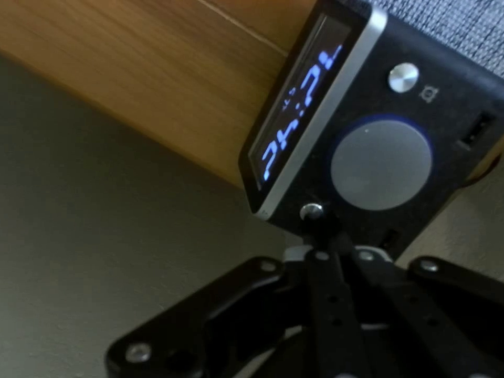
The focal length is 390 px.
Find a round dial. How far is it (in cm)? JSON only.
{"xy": [381, 174], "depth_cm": 15.6}
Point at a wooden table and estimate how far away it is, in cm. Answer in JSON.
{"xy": [167, 100], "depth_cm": 21.7}
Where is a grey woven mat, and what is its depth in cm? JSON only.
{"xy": [497, 37], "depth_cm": 19.0}
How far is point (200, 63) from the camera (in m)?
0.207
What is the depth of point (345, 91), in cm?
14.6
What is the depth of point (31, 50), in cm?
20.8
